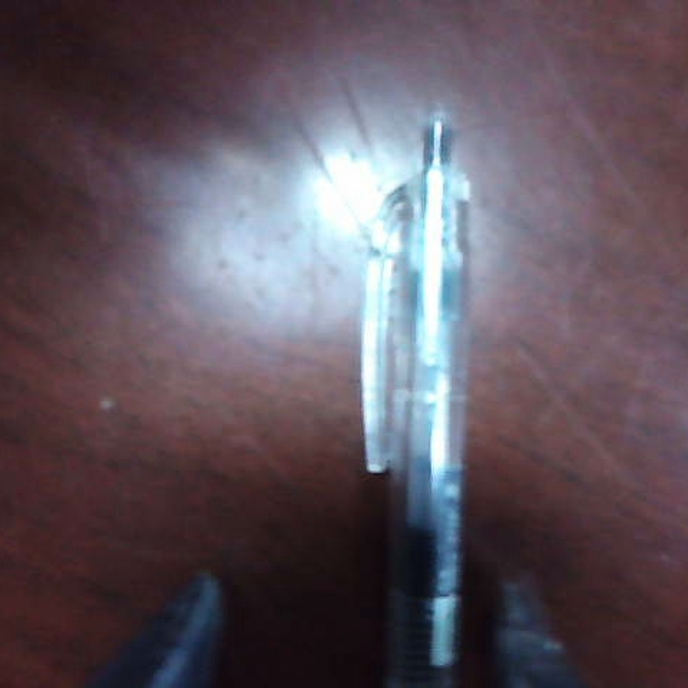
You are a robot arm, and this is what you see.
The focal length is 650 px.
distance, fingertips to the pen at (427,416) (cm) ... 3
